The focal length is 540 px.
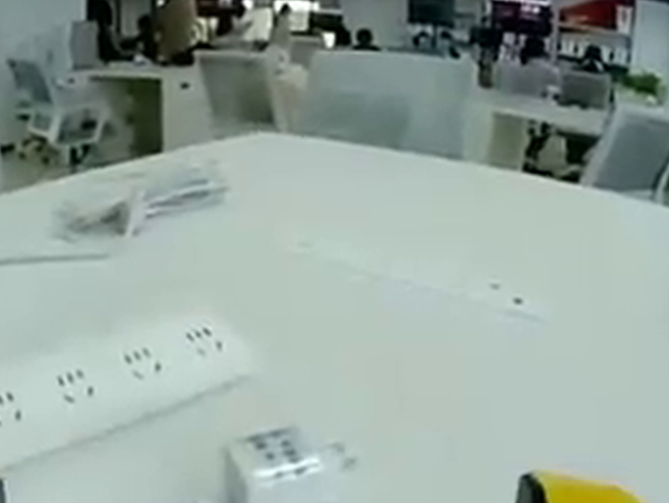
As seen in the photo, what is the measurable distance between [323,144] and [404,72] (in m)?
0.28

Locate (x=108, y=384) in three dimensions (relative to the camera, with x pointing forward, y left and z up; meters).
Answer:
(0.289, 0.130, -0.078)

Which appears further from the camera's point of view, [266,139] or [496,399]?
[266,139]

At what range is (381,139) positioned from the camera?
128.3 cm

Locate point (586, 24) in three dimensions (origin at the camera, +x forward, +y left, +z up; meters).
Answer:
(4.374, -2.421, 2.094)

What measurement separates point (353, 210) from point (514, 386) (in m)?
0.40

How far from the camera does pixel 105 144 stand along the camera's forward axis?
3.28 metres

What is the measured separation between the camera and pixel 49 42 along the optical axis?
10.983ft

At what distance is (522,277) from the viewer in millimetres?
544

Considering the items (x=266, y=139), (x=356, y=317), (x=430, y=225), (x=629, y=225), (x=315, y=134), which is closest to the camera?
(x=356, y=317)

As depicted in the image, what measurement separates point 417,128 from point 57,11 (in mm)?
3953

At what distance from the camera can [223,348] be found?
0.34 metres

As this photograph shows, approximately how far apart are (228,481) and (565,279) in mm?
431

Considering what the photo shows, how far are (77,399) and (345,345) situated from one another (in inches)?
7.84

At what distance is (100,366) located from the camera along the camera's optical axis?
0.30 m

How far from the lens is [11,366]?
0.927ft

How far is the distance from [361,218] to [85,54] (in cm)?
354.5

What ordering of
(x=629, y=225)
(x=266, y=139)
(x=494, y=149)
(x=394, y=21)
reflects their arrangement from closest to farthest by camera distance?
1. (x=629, y=225)
2. (x=266, y=139)
3. (x=494, y=149)
4. (x=394, y=21)

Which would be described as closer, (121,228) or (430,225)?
(121,228)

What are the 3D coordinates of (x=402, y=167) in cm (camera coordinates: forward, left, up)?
(99.1, -12.7, 15.5)

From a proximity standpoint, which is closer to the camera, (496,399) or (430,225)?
(496,399)

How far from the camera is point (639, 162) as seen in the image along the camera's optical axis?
1.43 meters

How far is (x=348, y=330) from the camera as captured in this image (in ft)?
1.39
